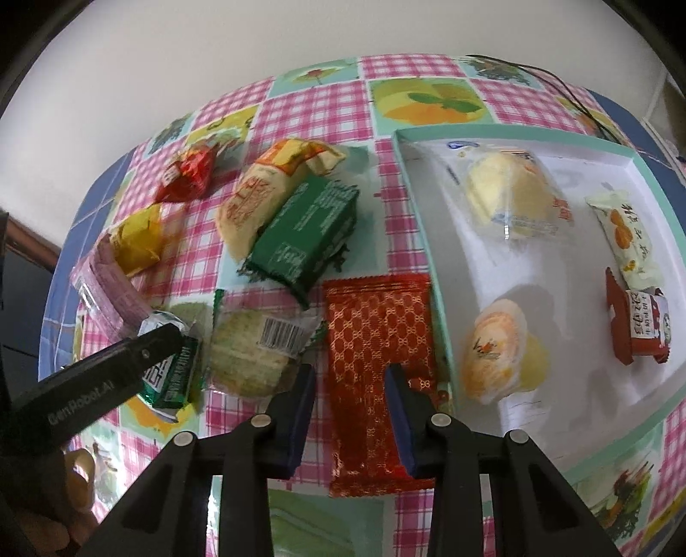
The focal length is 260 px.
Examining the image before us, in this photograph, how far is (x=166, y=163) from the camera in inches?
10.33

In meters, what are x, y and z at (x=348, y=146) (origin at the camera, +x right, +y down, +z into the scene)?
(0.001, -0.130, 0.195)

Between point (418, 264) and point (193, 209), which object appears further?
point (193, 209)

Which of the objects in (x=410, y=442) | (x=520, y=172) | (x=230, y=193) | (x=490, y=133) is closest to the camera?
(x=410, y=442)

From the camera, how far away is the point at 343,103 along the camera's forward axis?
0.701ft

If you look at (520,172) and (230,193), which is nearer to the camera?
(520,172)

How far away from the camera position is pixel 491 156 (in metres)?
0.109

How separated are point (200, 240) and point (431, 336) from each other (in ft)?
0.645

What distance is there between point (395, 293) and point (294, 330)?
0.056 meters

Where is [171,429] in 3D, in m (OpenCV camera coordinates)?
(-0.135, 0.098, 0.152)

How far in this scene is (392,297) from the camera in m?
0.137

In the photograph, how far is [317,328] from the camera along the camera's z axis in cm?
14.0

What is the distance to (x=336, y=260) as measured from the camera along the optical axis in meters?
0.166

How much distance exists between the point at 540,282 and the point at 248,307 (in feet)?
0.627

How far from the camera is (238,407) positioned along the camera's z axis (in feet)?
0.488

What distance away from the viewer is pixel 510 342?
0.094m

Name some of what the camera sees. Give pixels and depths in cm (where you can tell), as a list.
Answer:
- white tray [429,223]
- red patterned packet [377,325]: 13.3 cm

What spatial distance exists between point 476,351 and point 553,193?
0.099 meters
